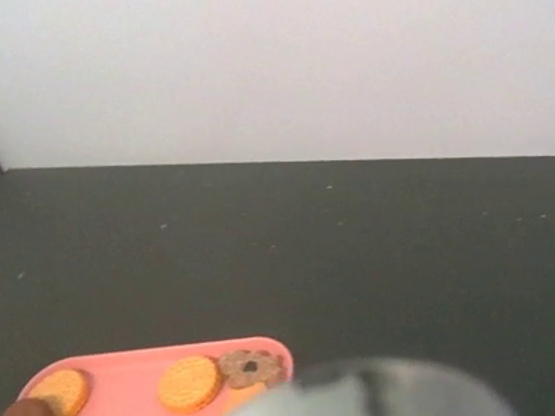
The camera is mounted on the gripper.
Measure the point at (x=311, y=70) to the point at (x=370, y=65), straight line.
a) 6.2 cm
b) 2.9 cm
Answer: a
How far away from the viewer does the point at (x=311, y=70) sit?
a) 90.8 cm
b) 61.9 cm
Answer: b
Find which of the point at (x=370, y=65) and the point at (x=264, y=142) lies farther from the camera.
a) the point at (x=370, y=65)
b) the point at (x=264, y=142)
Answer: b
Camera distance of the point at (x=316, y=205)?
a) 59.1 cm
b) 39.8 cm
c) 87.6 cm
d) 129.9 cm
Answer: a
